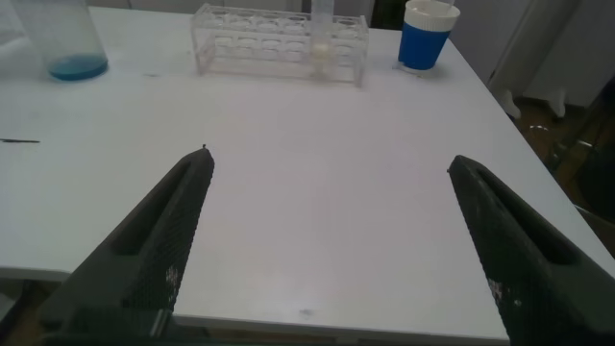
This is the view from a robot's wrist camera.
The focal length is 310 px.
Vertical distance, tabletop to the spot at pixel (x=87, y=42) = 4.5 centimetres
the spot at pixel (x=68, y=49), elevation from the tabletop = 4.4 centimetres
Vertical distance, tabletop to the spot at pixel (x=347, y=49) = 4.0 centimetres
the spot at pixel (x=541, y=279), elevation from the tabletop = 15.9 centimetres
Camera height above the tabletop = 22.1 centimetres
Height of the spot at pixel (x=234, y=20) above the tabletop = 5.9 centimetres
